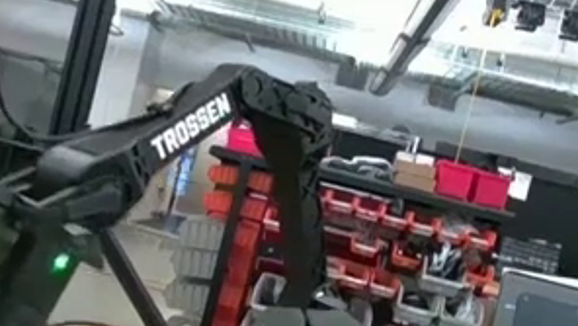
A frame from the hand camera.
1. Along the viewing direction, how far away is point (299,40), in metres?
4.74 m
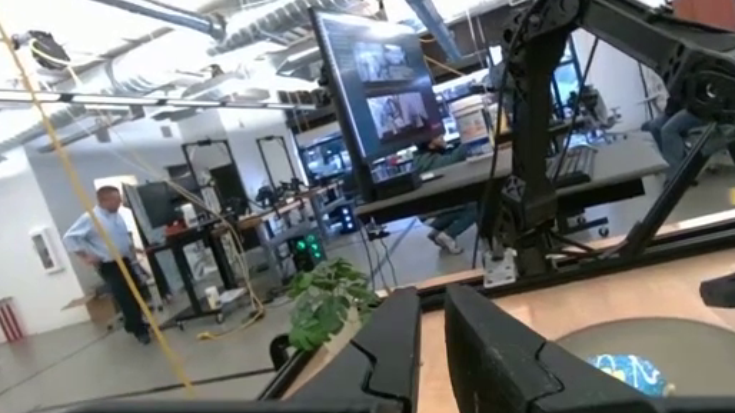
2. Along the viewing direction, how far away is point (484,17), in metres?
5.45 m
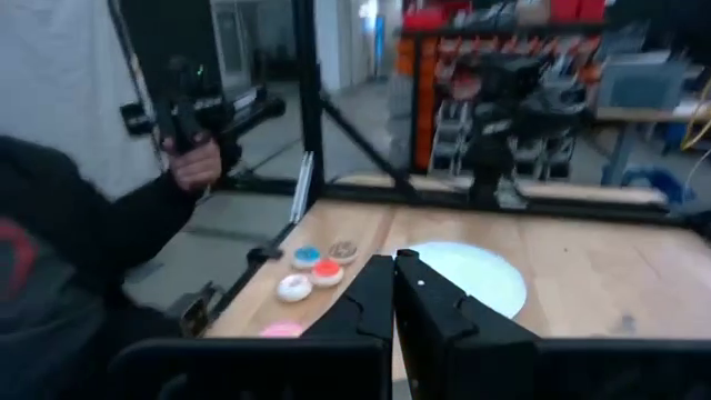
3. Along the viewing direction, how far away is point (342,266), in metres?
0.57 m
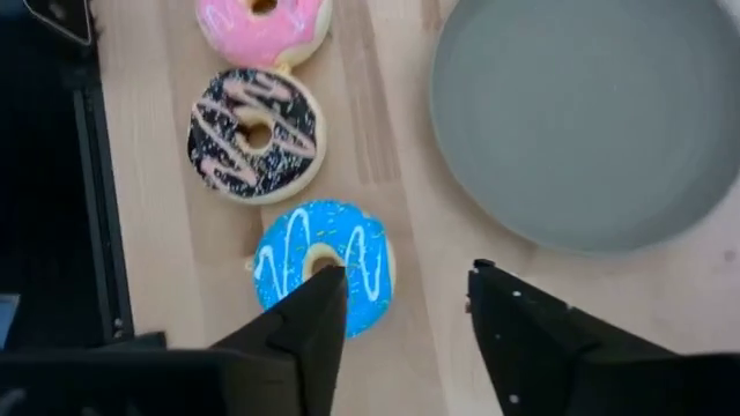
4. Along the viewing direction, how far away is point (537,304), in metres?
0.07 m
